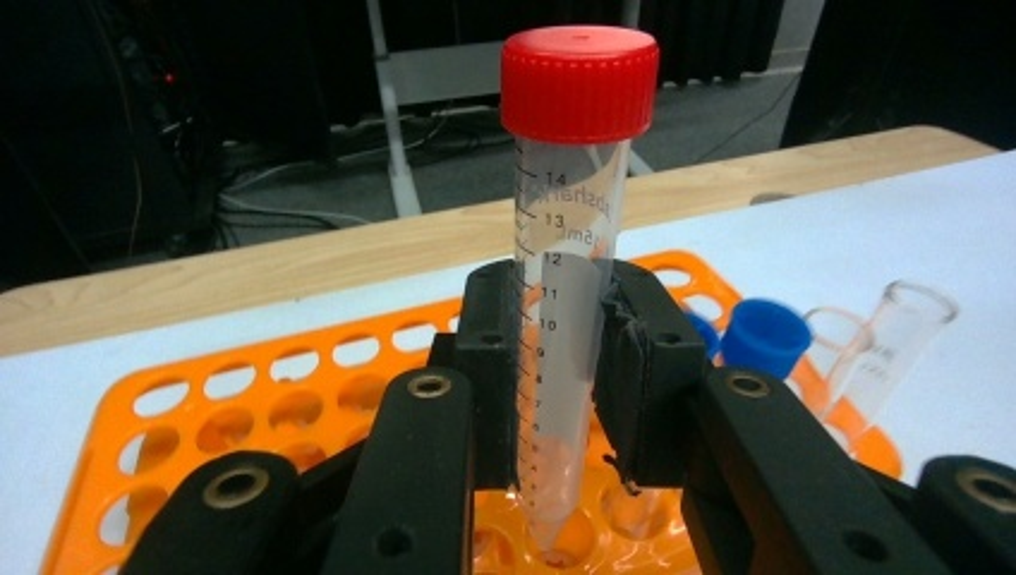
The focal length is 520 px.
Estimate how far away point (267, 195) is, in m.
1.64
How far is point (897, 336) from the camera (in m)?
0.14
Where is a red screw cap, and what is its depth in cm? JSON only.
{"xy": [576, 68], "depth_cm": 5.5}
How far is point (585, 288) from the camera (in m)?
0.07
